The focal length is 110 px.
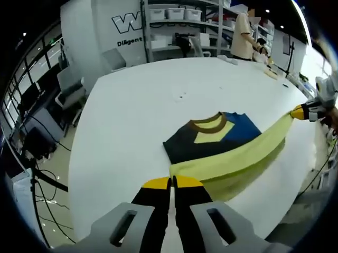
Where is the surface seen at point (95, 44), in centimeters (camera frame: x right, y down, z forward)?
(-138.0, -150.1, 126.3)

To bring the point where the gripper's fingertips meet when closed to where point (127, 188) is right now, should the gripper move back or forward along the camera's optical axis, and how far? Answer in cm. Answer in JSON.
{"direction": "forward", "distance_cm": 9.9}

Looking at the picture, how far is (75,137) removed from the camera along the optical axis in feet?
1.08

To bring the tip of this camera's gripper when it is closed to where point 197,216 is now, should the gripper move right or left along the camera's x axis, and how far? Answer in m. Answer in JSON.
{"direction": "right", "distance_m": 0.018}

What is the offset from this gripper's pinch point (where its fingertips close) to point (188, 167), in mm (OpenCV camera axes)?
(23, -1, 3)

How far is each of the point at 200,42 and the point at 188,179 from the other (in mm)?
2517

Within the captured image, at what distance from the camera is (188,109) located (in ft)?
1.29

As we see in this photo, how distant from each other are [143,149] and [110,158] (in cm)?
10.2

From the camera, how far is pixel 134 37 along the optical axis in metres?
1.69

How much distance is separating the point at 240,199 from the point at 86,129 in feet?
1.84

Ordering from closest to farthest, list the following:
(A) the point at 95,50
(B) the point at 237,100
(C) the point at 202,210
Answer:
(C) the point at 202,210
(B) the point at 237,100
(A) the point at 95,50

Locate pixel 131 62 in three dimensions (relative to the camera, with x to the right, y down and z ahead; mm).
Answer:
(-863, -1386, 2047)

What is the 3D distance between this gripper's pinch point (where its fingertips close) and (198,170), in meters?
0.04

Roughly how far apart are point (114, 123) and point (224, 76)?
0.66 metres

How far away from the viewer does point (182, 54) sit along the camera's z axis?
208.6 centimetres

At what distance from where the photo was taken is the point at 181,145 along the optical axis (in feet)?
0.96

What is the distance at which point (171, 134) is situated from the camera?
0.33 meters

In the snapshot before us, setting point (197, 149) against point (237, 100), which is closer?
point (197, 149)

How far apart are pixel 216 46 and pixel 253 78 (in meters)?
1.87

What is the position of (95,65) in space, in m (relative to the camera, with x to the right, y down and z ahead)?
(-1.442, -1.167, 1.518)

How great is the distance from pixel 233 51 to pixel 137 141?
5.335 feet

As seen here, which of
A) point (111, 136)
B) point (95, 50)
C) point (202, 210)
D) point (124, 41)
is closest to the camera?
point (202, 210)

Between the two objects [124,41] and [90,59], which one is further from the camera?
[124,41]

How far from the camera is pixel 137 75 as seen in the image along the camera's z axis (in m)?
0.64

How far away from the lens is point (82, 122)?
384 millimetres

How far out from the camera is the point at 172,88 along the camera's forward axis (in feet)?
1.64

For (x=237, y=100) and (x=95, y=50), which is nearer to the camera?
(x=237, y=100)
